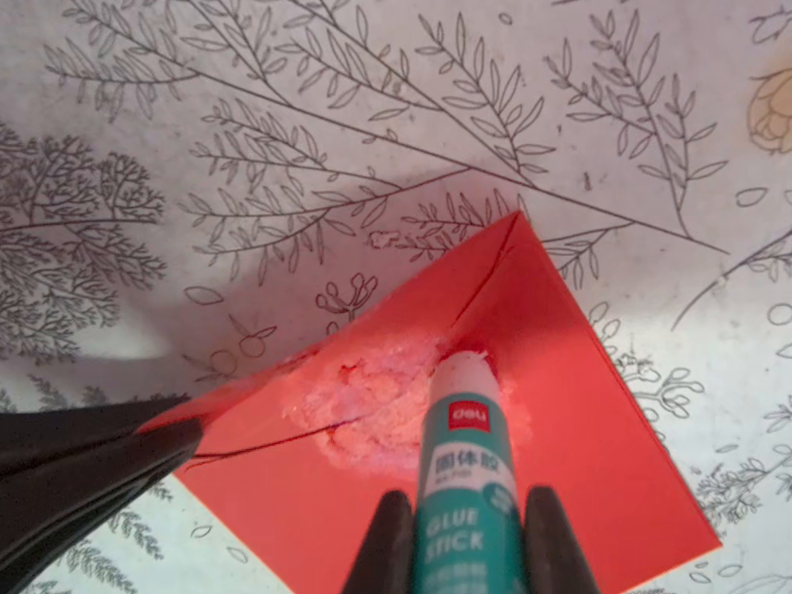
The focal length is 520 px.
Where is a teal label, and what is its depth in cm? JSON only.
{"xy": [471, 567], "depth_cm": 6.8}
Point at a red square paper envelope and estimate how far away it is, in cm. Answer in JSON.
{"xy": [295, 495], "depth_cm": 14.7}
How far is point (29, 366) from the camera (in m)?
0.129
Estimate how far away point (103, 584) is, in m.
0.151
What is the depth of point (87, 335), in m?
0.128
